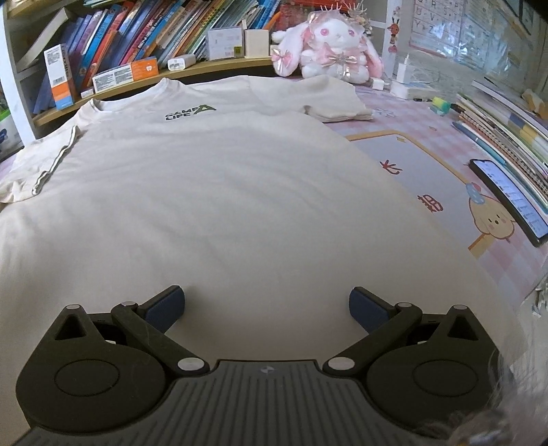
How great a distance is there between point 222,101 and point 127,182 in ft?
0.741

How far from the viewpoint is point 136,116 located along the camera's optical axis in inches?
13.92

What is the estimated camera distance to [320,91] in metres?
0.418

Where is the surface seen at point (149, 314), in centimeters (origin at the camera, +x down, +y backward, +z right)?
(3.4, -9.1, -4.7)

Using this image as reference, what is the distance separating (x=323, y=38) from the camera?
40.4cm

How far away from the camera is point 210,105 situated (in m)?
0.362

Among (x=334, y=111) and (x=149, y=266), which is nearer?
(x=149, y=266)

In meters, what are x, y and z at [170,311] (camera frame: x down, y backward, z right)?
(0.039, -0.110, -0.046)

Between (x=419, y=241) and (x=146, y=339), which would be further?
(x=419, y=241)

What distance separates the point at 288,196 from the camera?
21.3 centimetres

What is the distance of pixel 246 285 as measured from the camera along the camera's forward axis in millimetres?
156

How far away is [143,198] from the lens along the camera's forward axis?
0.212m

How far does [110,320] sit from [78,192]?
0.733 feet

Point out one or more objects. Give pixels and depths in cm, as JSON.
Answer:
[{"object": "cream T-shirt", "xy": [219, 206], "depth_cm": 20.5}]

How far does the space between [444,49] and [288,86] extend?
1.227 m

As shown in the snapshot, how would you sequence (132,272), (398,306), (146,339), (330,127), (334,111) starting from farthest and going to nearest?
(334,111) > (330,127) > (132,272) > (398,306) > (146,339)

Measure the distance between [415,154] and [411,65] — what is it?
32.8cm

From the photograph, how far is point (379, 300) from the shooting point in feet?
0.341
